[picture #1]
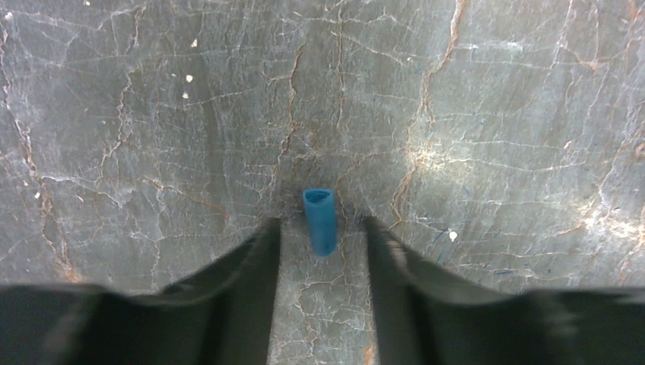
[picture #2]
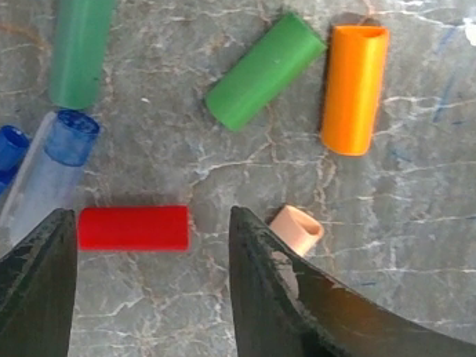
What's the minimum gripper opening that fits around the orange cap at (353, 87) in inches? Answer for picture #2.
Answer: I'd estimate 0.5 in.
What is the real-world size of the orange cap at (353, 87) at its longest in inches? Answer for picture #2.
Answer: About 1.3 in.
